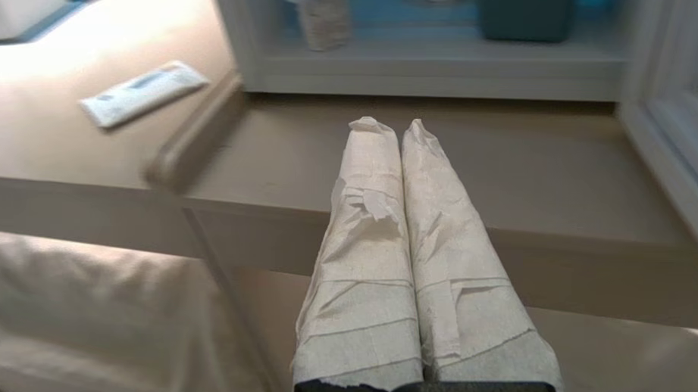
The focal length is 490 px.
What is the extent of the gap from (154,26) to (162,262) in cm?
35.9

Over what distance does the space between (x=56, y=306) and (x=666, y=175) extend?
0.970 metres

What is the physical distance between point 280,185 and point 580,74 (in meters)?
0.259

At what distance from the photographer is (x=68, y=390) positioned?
3.159ft

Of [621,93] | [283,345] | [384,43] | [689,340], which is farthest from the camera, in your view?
[283,345]

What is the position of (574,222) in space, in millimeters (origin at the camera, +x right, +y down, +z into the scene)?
(153, 18, 333)

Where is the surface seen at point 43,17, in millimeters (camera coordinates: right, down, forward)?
(-506, -297, 808)

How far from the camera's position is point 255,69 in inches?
18.85

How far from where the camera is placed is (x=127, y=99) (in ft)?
1.800

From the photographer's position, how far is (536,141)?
394 millimetres

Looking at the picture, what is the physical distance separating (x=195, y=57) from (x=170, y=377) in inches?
21.08

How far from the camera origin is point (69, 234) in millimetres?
531

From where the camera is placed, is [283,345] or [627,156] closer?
[627,156]

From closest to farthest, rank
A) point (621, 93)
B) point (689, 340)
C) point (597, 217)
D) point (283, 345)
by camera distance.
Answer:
1. point (597, 217)
2. point (621, 93)
3. point (689, 340)
4. point (283, 345)

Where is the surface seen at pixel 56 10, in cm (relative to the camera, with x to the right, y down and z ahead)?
(-49.9, -31.6, 83.0)

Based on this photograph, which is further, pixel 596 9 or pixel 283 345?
pixel 283 345

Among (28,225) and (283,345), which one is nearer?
(28,225)

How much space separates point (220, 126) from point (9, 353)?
31.49 inches

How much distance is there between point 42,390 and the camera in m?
1.038

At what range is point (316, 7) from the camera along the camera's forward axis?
423 mm

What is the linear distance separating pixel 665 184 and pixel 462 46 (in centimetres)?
19.7

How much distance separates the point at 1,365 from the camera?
3.101ft

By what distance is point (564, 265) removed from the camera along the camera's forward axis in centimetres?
35.1
